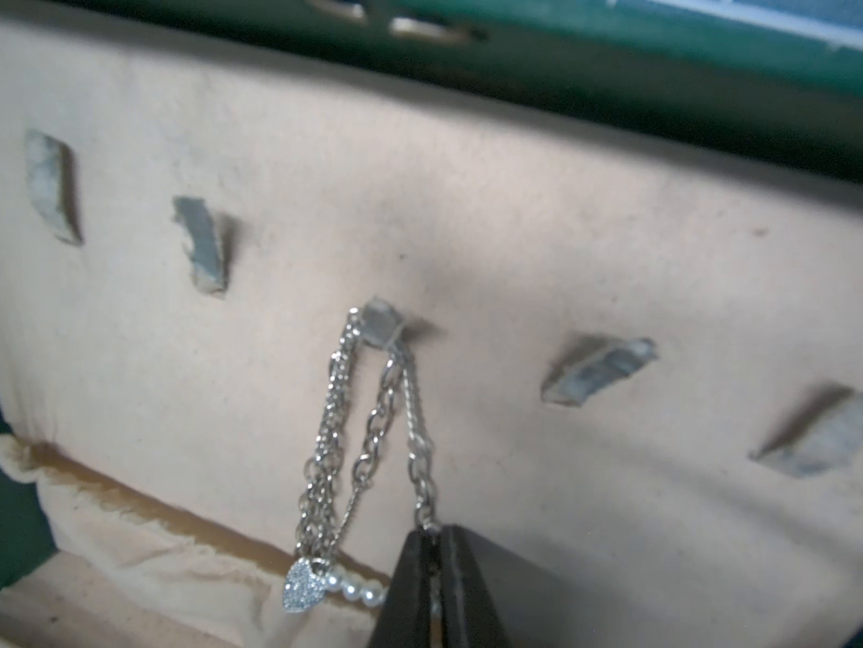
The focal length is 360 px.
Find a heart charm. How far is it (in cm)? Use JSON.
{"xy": [303, 582], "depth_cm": 10.2}
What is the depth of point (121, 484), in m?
0.115
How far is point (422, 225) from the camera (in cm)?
6.7
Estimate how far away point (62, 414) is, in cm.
11.1
